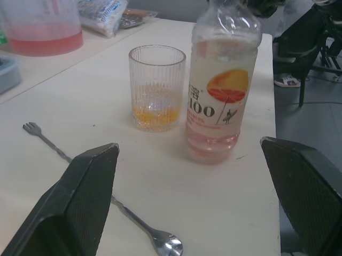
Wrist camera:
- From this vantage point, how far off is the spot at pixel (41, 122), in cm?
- 28.3 cm or so.
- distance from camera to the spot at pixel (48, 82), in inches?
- That's 14.6 in.
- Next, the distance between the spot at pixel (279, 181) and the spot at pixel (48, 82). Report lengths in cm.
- 40.0 cm
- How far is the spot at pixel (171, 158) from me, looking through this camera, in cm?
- 24.8 cm or so.
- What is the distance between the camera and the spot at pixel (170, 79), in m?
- The spot at pixel (170, 79) sits about 0.238 m away.
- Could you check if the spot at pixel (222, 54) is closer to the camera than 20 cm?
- yes
